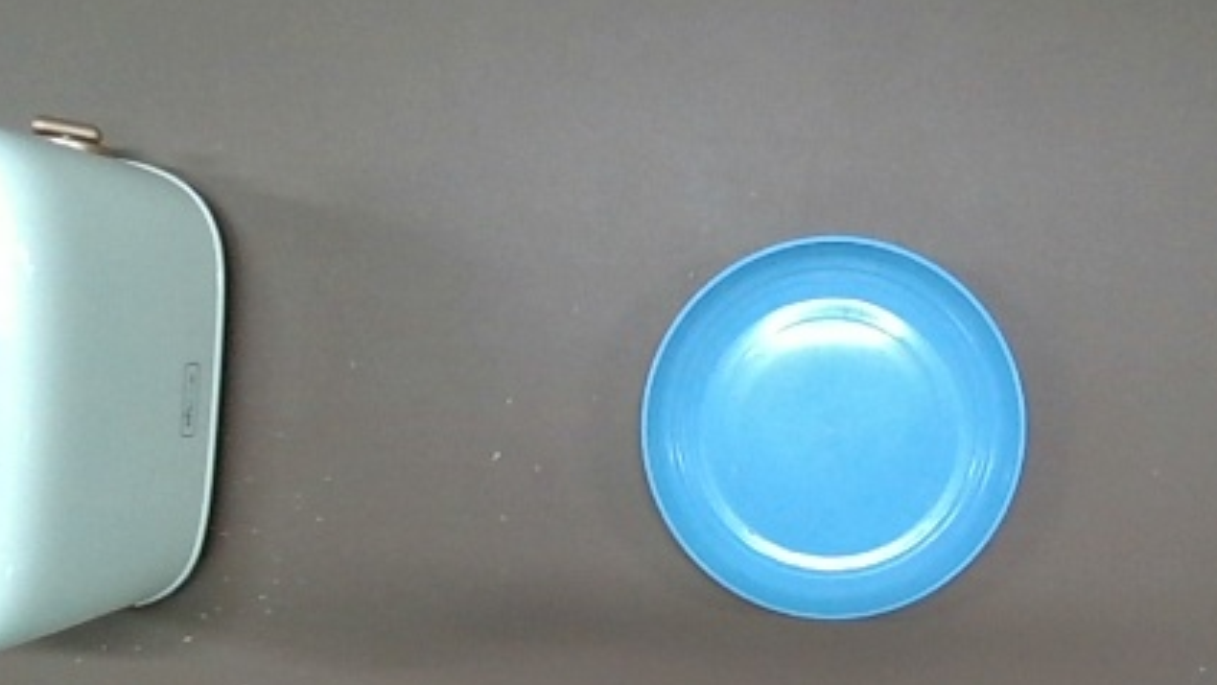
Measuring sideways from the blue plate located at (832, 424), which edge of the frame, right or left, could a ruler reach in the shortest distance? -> right
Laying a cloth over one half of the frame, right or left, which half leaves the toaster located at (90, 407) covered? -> left
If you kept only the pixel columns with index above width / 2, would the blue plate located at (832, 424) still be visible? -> yes
